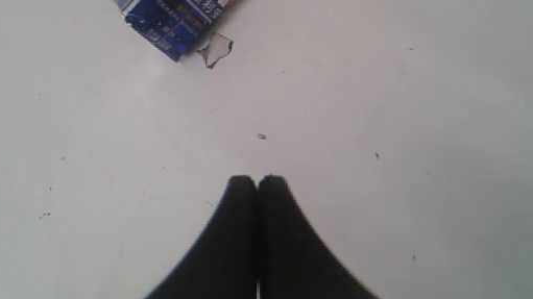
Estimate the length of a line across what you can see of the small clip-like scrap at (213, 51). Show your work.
Real size ≈ 2.0 cm
Endpoints: (204, 63), (225, 36)
Apparent size = sqrt((225 - 204)^2 + (63 - 36)^2) = 34 px
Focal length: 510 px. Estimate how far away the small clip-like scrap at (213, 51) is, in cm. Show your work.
Depth = focal length * real size / apparent size = 510 * 2.0 / 34 = 30.0 cm
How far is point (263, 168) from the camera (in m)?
0.25
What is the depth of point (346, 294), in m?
0.07
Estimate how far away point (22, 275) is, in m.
0.30
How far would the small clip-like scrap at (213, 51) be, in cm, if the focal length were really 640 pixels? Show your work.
Depth = focal length * real size / apparent size = 640 * 2.0 / 34 = 37.6 cm
